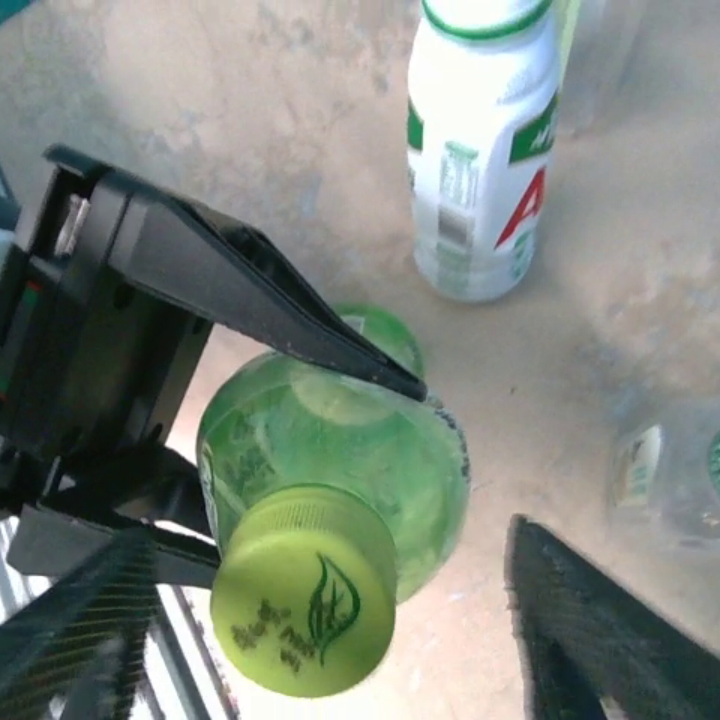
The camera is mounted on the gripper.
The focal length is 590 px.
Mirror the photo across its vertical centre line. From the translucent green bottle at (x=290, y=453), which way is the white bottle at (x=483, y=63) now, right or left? left
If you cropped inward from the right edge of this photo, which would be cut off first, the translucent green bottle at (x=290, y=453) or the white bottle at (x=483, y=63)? the white bottle
